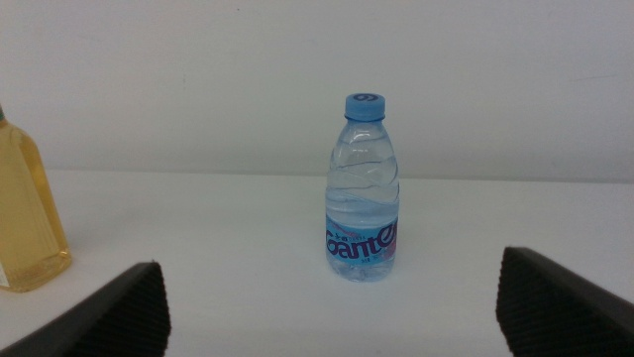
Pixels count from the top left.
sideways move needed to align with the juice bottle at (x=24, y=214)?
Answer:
25.3 centimetres to the left.
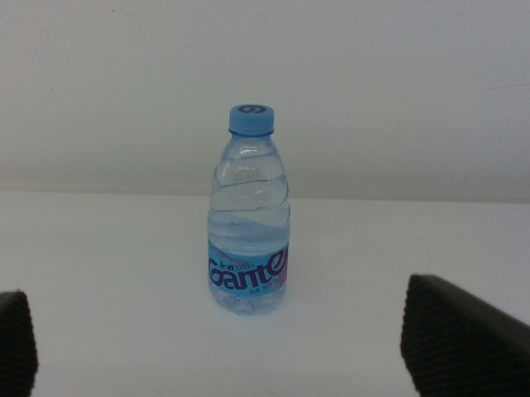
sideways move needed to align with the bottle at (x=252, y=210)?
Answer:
3.0 centimetres to the right.
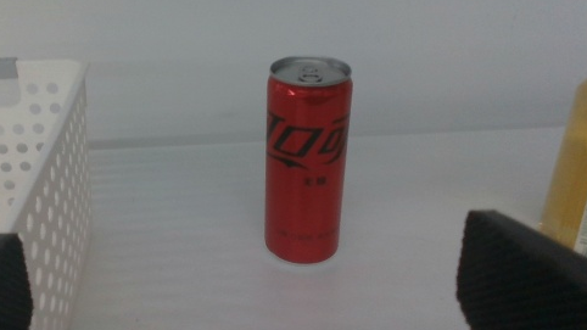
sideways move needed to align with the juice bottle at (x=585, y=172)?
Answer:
23.8 centimetres to the right.
